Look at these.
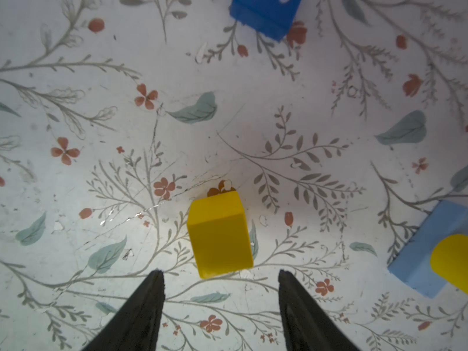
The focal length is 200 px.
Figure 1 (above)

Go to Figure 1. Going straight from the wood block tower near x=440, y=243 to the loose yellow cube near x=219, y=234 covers 148 millimetres.
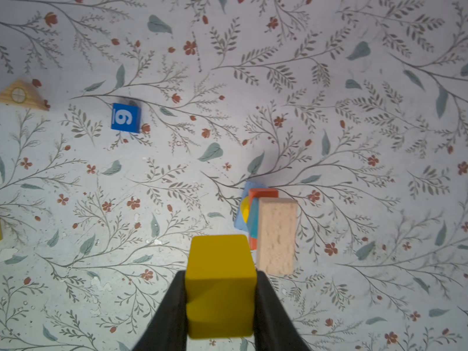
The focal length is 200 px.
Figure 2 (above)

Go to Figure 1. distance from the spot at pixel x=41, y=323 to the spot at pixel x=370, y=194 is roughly 241 millimetres
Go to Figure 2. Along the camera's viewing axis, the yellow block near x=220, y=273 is 82 millimetres out.
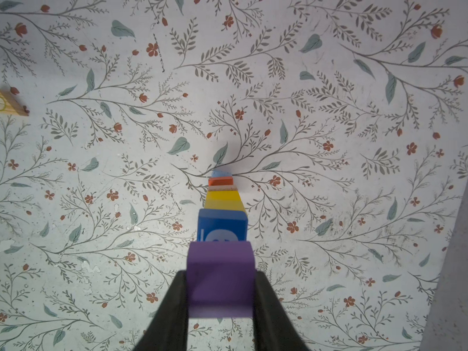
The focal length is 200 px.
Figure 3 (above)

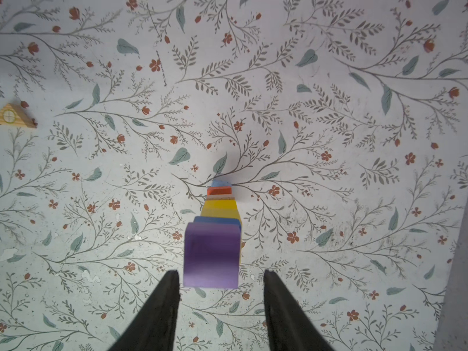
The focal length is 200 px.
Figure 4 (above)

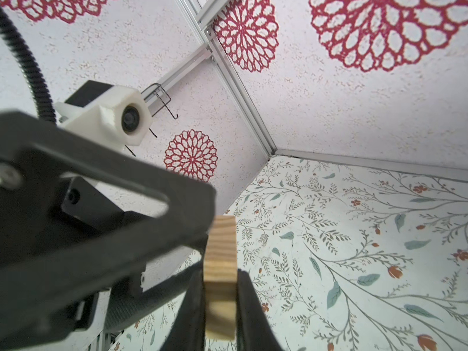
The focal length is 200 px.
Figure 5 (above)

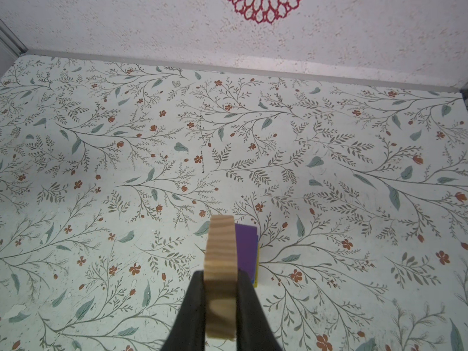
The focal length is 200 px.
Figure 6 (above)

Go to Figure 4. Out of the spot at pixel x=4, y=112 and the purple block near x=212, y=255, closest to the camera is the purple block near x=212, y=255.
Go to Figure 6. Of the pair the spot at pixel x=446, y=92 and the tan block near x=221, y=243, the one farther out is the spot at pixel x=446, y=92.
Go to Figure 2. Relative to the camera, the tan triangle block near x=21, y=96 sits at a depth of 214 millimetres.
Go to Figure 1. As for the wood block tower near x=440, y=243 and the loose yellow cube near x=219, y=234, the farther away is the wood block tower.
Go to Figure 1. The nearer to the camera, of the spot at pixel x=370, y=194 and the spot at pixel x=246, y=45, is the spot at pixel x=246, y=45.
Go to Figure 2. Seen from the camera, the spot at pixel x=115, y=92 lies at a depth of 237 millimetres.
